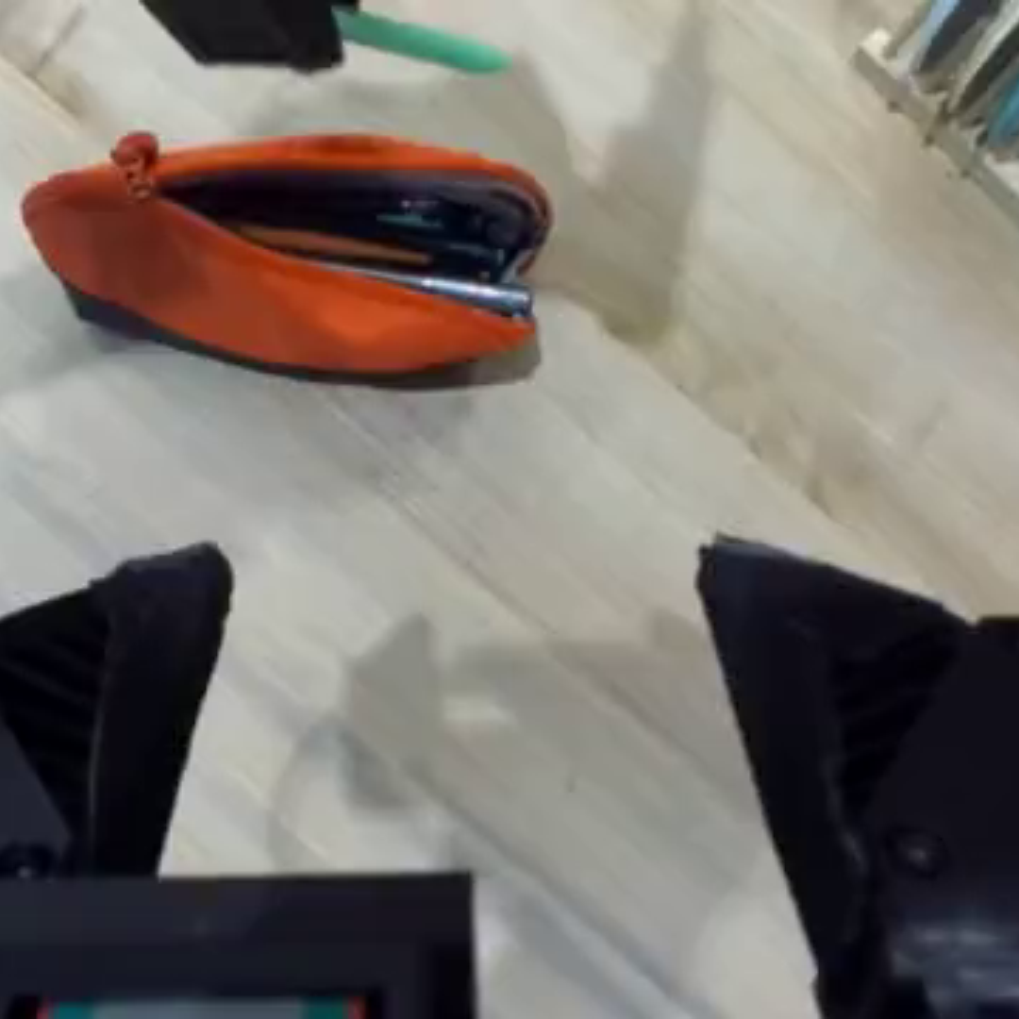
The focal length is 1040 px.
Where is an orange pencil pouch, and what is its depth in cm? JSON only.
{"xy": [247, 250], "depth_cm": 41.9}
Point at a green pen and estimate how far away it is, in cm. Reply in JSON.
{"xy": [409, 41], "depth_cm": 33.2}
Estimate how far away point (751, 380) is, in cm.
51.1
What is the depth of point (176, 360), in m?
0.507
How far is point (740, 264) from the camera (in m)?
0.517
